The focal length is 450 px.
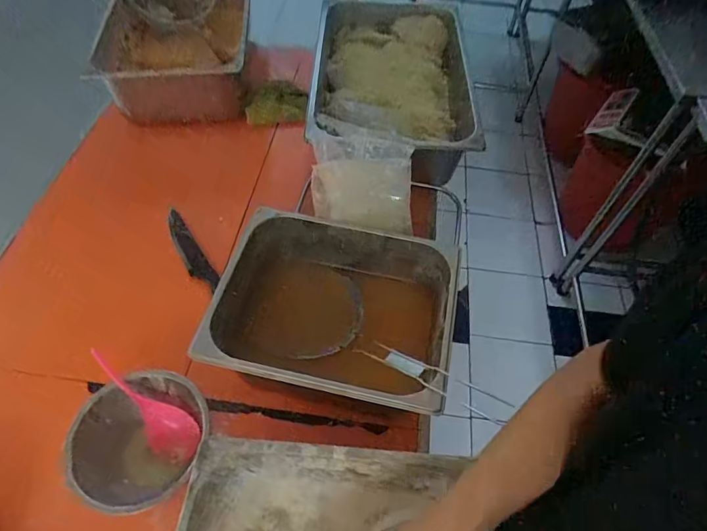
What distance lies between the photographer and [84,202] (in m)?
0.823

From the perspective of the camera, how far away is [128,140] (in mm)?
1048

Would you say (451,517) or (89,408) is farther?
(89,408)

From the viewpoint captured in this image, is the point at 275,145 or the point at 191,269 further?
the point at 275,145

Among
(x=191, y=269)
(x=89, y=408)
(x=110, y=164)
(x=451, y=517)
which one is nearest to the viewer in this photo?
(x=451, y=517)

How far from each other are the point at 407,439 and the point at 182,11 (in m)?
1.046

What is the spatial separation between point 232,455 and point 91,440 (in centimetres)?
21.4

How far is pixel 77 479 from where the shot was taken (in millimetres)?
551

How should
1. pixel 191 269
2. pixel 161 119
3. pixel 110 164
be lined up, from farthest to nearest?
1. pixel 110 164
2. pixel 161 119
3. pixel 191 269

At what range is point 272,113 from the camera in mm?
987

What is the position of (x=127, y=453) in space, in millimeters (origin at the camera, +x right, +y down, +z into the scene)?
(-295, 245, 589)

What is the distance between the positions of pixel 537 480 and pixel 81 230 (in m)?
0.810

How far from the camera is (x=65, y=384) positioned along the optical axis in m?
0.682

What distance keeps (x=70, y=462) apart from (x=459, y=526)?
0.465 m

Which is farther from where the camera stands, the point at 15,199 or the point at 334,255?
the point at 15,199

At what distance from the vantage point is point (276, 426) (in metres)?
0.658

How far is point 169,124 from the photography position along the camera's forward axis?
995 mm

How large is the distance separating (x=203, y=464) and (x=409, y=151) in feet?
1.667

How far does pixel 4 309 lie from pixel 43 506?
1.139 feet

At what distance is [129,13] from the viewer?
1083 millimetres

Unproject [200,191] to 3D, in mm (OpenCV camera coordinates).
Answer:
(-392, -189, 1157)

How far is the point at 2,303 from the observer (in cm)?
76.1

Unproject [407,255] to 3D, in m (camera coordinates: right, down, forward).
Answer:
(0.082, -0.016, 0.691)
